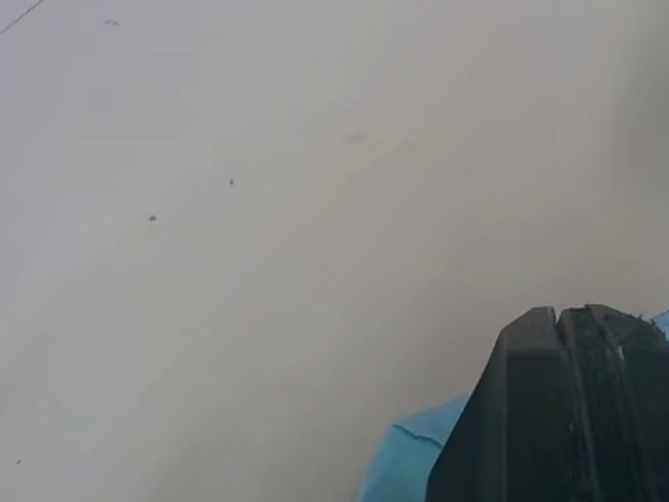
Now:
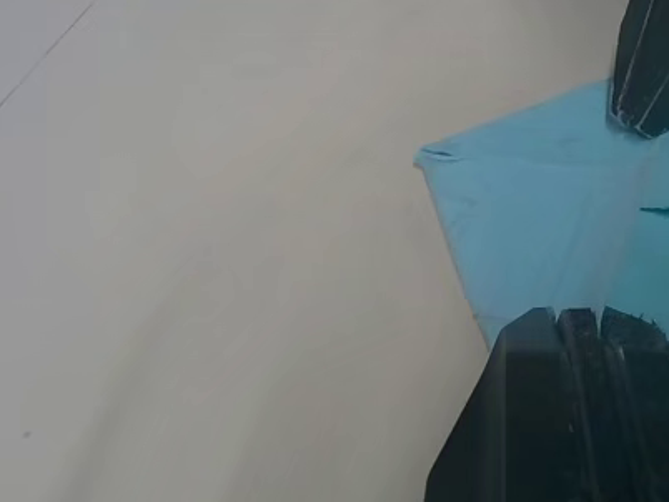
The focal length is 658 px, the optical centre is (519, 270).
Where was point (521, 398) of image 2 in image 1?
on the gripper
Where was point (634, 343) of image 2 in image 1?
on the gripper
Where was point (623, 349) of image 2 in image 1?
on the gripper
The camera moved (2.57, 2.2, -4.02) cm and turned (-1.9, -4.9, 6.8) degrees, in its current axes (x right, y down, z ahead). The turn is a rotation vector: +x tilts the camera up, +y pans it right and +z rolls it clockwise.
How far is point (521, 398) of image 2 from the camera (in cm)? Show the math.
Match in image 1: it moves with the camera, so can't triangulate
Depth by eye ~ 6.6 cm
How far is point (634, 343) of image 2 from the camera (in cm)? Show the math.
Match in image 1: it moves with the camera, so can't triangulate
Depth by eye ~ 7.5 cm
